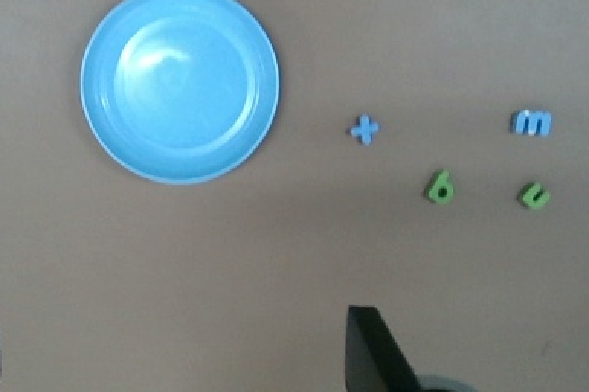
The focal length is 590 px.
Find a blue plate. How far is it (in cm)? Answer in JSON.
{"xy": [179, 83], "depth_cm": 61.4}
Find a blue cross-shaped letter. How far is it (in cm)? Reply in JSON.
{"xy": [365, 128], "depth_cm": 62.1}
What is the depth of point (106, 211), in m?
0.629
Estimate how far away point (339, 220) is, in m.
0.634
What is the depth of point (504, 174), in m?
0.634
